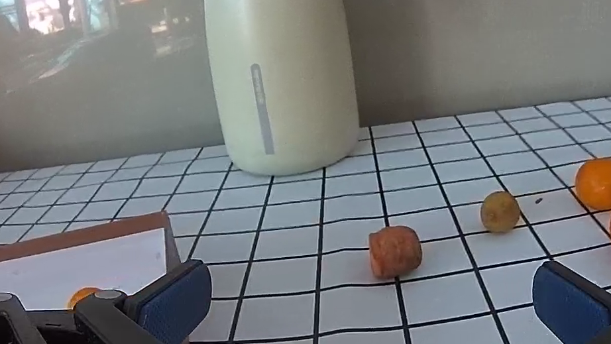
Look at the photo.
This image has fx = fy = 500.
Q: If this shot were printed on clear film and looked at from the front, would the small yellow-brown fruit at <500, 211> appear on the right or left of the reddish-brown fruit at <394, 252>?
A: Right
Q: Imagine arms parked at each side of the frame. Which arm, right or left, would need to stretch more to reach the shallow brown-rimmed white tray at <42, 266>?
A: Right
Q: Going by the picture, should the shallow brown-rimmed white tray at <42, 266> be shifted right or left to make it less off-centre?
A: Right
Q: Along the image's horizontal, which way should someone push the small yellow-brown fruit at <500, 211> to move it toward the reddish-brown fruit at <394, 252>, right or left?
A: Left
